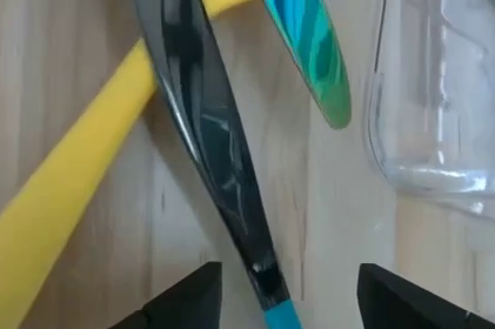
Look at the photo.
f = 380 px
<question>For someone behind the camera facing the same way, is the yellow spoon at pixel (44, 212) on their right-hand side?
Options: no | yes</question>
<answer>no</answer>
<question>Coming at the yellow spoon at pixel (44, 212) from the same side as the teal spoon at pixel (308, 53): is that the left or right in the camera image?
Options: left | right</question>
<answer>right</answer>
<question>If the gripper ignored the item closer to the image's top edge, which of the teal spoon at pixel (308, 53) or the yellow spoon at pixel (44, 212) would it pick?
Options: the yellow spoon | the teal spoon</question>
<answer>the yellow spoon</answer>
